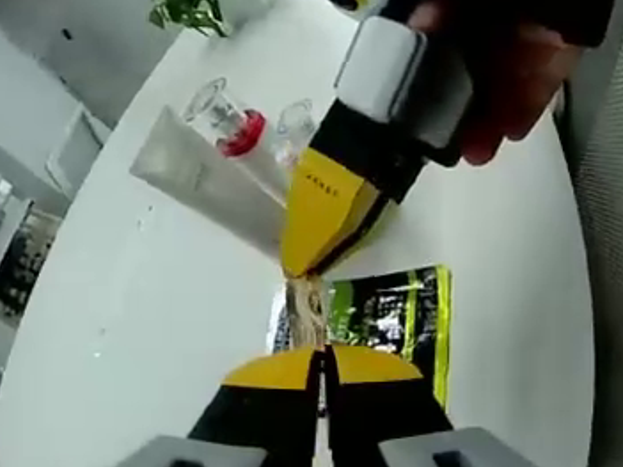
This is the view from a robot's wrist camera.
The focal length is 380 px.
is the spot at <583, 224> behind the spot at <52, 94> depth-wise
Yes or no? no
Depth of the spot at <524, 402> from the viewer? 19.1 centimetres
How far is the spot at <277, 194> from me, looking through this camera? 30.4 centimetres
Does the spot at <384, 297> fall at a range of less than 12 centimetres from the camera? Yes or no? no
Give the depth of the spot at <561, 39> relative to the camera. 10.6 centimetres
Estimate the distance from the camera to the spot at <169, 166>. 22.5 centimetres
